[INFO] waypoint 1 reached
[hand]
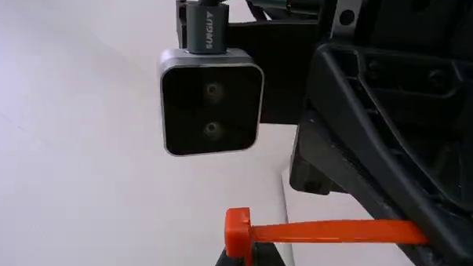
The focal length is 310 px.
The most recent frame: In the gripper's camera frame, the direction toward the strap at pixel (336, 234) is up.
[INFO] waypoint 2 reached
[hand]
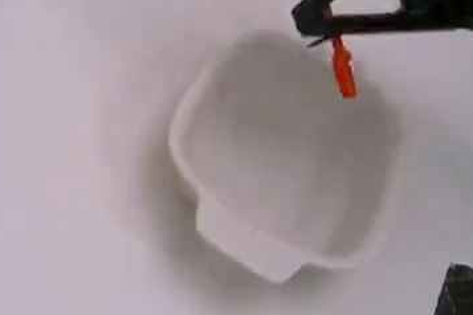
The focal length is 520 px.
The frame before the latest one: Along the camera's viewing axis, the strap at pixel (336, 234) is 7.2 centimetres out.
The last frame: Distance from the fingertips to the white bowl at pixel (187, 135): 23.7 centimetres.
